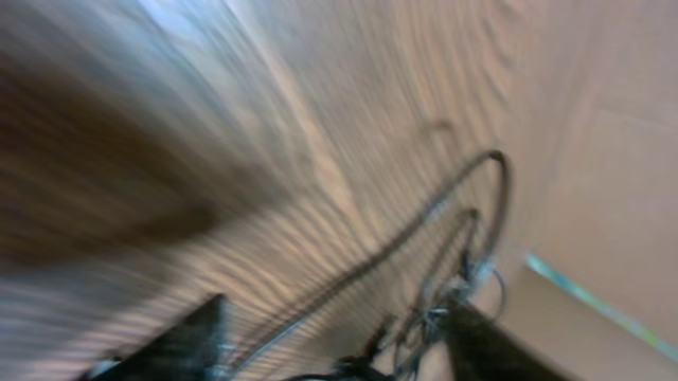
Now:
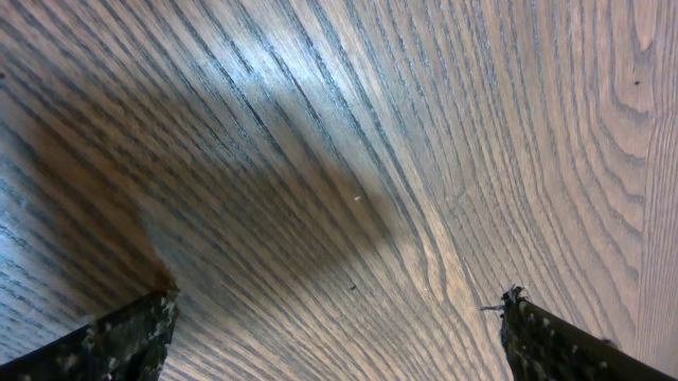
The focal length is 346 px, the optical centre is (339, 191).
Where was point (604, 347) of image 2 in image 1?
on the gripper
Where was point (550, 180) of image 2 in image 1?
[424, 23]
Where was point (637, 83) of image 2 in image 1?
out of view
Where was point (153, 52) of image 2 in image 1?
out of view
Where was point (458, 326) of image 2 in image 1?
[331, 213]
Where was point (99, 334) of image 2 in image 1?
on the gripper
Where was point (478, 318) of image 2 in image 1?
[353, 200]
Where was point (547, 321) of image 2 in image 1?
on the gripper
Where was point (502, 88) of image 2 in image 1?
out of view
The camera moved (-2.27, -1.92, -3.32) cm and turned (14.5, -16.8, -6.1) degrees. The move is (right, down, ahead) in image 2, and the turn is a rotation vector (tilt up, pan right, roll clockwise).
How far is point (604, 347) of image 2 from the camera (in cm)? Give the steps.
In image 1: it moves with the camera, so can't triangulate
Depth ≈ 6.5 cm
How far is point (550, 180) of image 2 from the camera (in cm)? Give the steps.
In image 1: (424, 23)
Lens distortion: small
Without the rotation = (424, 23) rotated by (-14.5, 16.8, 6.1) degrees = (545, 123)
Disparity in y = 123 − 180 = -57 px
Pixels from centre = 123 − 191 = -68 px
Depth = (focal length × move down − pixels from centre × move ahead) ÷ disparity = (346 × (-1.92) − (-68) × (-3.32)) ÷ (-57) = (-664.32 − 225.76) ÷ (-57) = -890.08 ÷ (-57) = 15.6 cm
